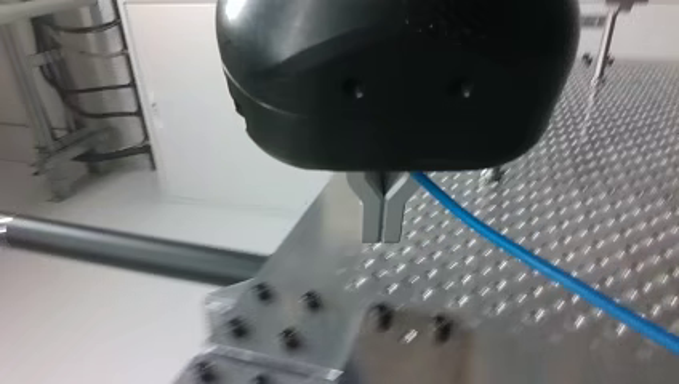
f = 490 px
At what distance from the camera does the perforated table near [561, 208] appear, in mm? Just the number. 362
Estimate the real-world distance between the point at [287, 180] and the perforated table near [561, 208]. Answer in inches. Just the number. 52
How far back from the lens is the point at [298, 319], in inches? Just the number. 10
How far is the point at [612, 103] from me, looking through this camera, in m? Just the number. 0.57
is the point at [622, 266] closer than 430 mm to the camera Yes.
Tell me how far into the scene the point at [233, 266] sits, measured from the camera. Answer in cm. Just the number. 36
